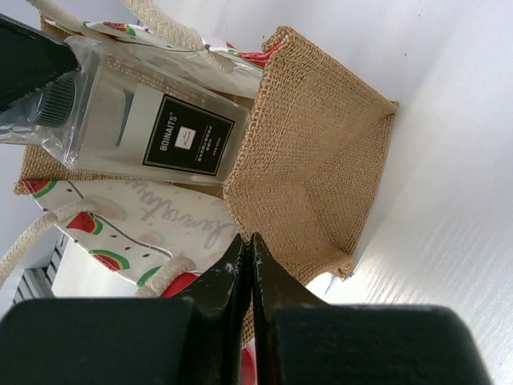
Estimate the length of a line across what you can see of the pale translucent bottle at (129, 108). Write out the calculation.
Actual size ≈ 6.9 cm
Edges: (103, 172), (146, 67)
Size in pixels = √((146 − 103)² + (172 − 67)²) = 113 px
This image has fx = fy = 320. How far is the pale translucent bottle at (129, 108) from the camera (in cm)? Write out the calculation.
Depth = focal length × actual size / size in pixels = 320 × 6.9 / 113 = 19.5 cm
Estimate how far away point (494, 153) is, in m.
0.197
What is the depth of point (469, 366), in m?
0.031
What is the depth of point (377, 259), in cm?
23.3
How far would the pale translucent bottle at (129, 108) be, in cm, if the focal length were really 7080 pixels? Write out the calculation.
Depth = focal length × actual size / size in pixels = 7080 × 6.9 / 113 = 432.3 cm
